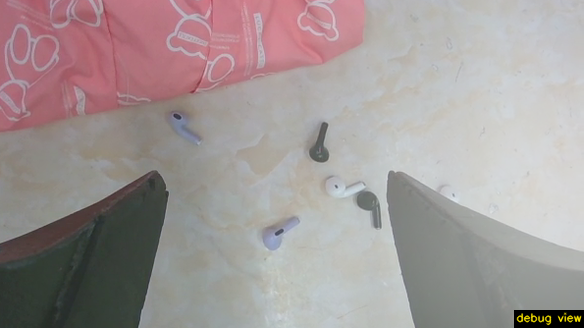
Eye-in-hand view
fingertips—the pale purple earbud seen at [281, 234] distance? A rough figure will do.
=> about 16 cm
